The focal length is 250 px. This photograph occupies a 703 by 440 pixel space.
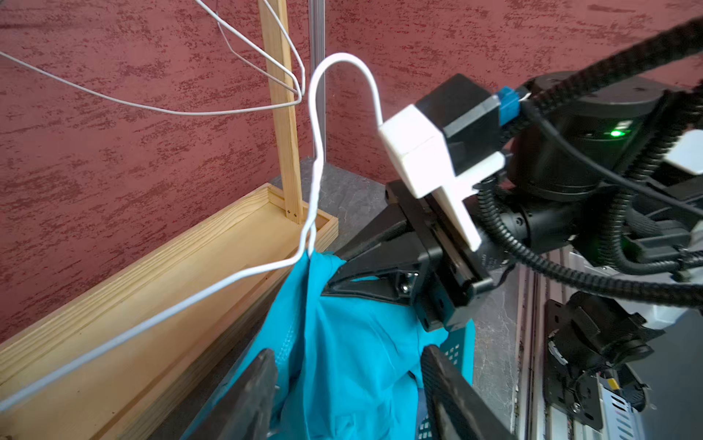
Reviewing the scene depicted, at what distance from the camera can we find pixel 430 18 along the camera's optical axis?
1.826ft

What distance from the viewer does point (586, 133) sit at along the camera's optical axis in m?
0.133

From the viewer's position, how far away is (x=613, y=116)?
0.409ft

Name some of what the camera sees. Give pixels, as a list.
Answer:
- white hanger (319,153)

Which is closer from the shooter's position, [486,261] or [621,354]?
[486,261]

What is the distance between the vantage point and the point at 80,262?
43.5cm

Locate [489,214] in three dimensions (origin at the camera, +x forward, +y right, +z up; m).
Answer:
(0.161, 0.092, 0.003)

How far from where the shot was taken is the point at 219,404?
6.6 cm

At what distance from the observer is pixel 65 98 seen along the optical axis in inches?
13.76

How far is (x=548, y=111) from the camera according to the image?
117mm

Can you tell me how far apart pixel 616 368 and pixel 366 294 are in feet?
1.365

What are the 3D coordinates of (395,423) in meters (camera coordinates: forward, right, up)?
(0.222, 0.042, -0.172)

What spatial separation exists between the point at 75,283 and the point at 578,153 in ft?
2.298

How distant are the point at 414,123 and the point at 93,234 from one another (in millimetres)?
582

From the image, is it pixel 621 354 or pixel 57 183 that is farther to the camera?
pixel 57 183

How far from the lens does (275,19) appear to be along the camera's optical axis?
1.248ft

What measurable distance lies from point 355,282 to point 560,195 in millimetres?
145

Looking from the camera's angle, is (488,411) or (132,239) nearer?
(488,411)
